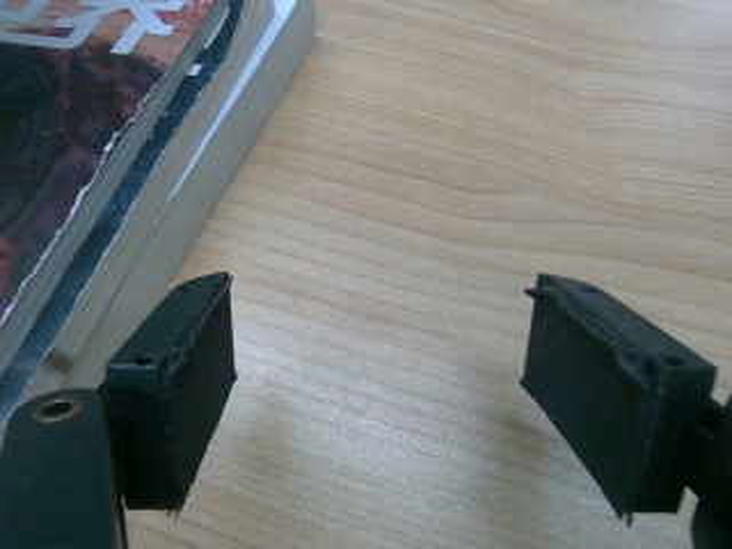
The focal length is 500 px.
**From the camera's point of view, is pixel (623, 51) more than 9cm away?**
yes

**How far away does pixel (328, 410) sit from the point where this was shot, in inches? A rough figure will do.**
5in

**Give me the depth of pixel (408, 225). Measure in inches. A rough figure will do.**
6in

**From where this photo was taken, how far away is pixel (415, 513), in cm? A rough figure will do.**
11cm

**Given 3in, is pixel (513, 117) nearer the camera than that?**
no

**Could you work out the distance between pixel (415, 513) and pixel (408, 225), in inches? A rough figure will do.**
3in

